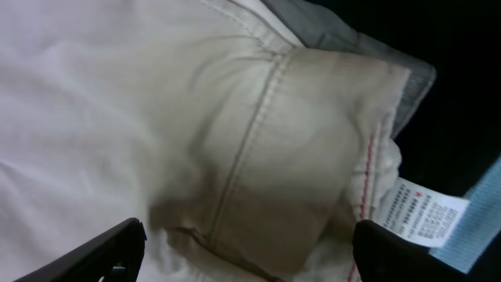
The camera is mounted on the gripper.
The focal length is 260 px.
vertical gripper-frame offset to the cloth near (322, 31), in centimetres? Use a full sentence.
Answer: The up/down offset of the cloth near (322, 31) from the tool axis, in the gripper frame, is 6.8 cm up.
What is the fingertip distance to the white fabric near (186, 124), in centimetres? Use a full sentence.
Answer: The white fabric near (186, 124) lies roughly 5.0 cm from the fingertips.
Along the gripper's pointing direction, would the cloth near (322, 31) lie beyond a 6 cm advance? (Y/N)
Answer: N
